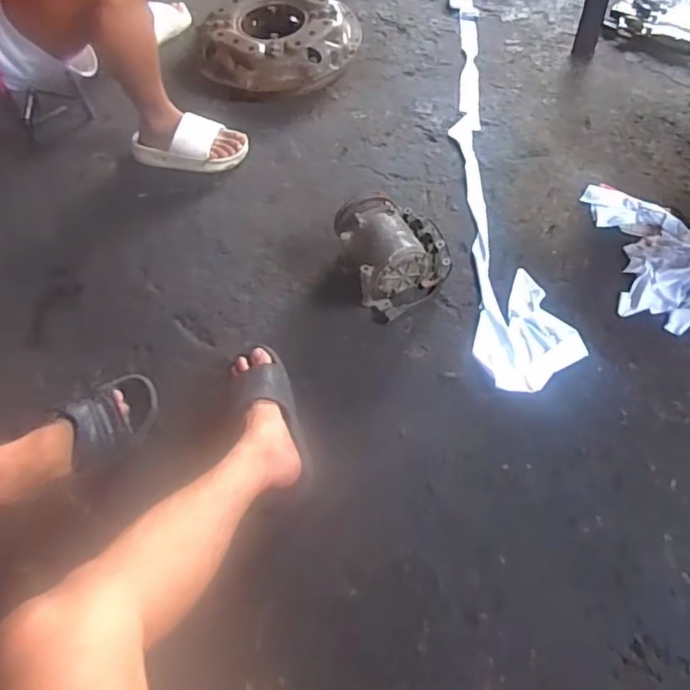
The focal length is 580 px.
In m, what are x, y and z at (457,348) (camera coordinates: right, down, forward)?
(0.205, 0.000, 1.037)

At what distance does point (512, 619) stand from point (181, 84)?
1.419 meters

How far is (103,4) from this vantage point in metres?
0.961

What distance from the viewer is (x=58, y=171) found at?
1370 millimetres

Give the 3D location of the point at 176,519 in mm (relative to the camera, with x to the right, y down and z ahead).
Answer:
(-181, 183, 688)

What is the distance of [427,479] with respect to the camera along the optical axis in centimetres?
93.1

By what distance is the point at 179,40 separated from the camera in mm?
1634

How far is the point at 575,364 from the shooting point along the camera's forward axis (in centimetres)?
100.7

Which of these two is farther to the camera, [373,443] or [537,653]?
[373,443]

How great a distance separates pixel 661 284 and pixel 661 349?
0.137 m

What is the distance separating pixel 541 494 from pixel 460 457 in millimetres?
131

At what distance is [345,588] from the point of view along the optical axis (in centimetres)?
87.2

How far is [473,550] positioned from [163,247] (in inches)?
32.70

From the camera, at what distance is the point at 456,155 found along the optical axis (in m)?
1.301

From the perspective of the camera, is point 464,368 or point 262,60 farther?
point 262,60

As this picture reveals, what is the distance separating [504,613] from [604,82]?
4.259 ft

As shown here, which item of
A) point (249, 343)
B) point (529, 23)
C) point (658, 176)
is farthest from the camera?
point (529, 23)

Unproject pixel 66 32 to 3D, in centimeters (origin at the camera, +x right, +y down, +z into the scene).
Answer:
(-56.3, -63.7, 113.3)

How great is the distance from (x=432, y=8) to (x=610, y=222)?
95.7cm

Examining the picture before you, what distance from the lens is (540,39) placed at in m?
1.535

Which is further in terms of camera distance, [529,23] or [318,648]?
[529,23]

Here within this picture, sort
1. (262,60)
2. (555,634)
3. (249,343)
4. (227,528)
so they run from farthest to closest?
1. (262,60)
2. (249,343)
3. (555,634)
4. (227,528)

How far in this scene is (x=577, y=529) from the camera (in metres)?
0.877
